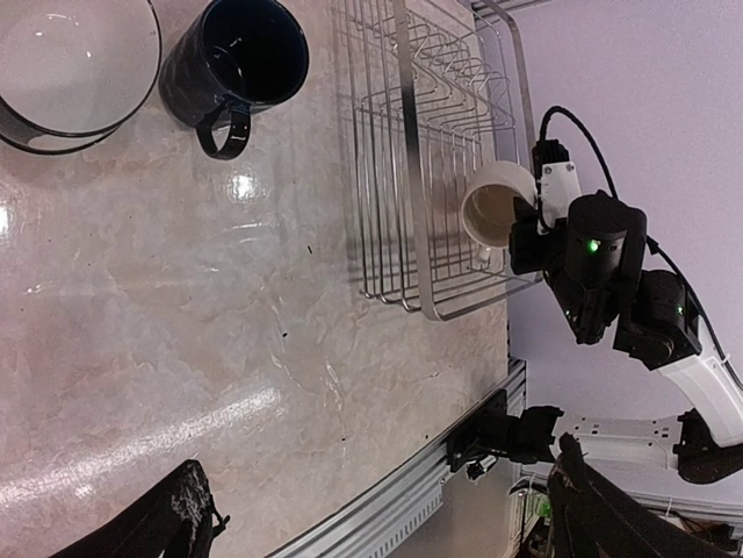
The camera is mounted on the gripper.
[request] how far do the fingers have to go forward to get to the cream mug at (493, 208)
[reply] 41.4 centimetres
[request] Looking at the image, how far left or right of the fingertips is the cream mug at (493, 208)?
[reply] 15.0 centimetres right
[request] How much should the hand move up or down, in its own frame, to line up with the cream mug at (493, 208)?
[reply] 4.8 centimetres down
